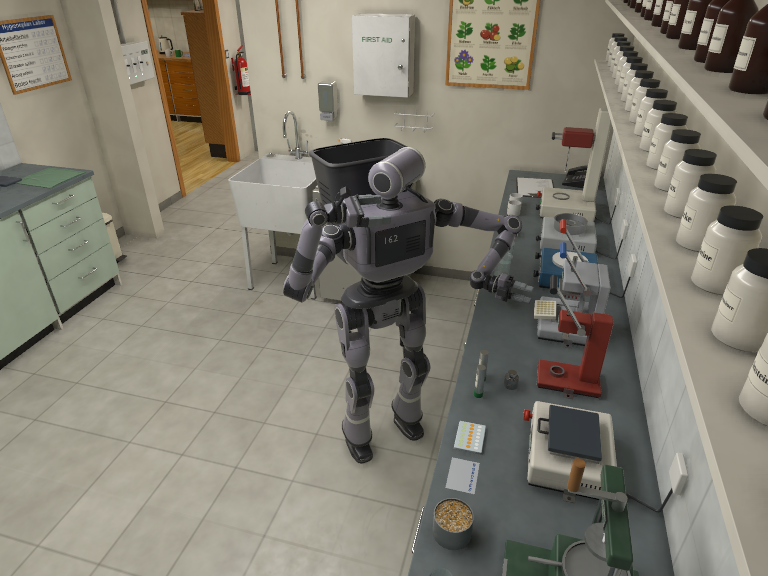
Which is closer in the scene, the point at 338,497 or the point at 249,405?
the point at 338,497

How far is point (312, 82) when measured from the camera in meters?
3.716

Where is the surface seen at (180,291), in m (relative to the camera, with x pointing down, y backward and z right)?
(0.026, -4.044, -1.506)

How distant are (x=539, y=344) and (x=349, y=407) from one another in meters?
0.969

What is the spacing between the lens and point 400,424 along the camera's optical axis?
2.841 meters

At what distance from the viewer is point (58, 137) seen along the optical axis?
13.332 ft

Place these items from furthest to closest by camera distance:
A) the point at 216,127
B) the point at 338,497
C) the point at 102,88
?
1. the point at 216,127
2. the point at 102,88
3. the point at 338,497

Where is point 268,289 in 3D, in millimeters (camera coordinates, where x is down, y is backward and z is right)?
(11, -4063, -859)

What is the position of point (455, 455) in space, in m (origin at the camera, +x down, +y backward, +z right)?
(0.479, -1.561, 0.204)

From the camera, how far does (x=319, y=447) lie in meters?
2.757

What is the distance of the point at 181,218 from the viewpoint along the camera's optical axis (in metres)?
5.167

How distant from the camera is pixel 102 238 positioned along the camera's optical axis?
151.43 inches

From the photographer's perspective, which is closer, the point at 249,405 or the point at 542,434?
the point at 542,434

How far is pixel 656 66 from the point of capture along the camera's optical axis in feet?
7.686

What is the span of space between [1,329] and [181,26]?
20.717 feet

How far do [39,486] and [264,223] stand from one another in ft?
6.409

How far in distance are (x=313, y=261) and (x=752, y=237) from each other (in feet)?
3.846

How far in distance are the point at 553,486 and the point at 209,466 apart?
5.937ft

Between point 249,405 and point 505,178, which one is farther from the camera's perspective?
point 505,178

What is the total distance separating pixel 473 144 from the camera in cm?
363.2

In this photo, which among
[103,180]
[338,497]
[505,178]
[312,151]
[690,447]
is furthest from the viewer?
[103,180]

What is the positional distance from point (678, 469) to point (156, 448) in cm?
238.9

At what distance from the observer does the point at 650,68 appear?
2473 mm
